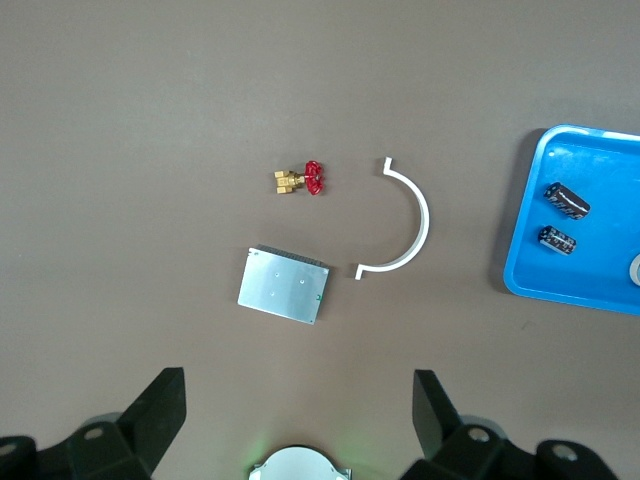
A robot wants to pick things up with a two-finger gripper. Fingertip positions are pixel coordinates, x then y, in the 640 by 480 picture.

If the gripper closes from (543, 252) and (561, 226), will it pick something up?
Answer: Yes

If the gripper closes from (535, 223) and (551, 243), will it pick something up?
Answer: No

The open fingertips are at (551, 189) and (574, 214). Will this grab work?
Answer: No

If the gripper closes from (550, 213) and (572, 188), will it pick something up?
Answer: Yes

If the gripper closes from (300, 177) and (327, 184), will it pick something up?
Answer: Yes

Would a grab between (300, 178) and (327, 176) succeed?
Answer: Yes

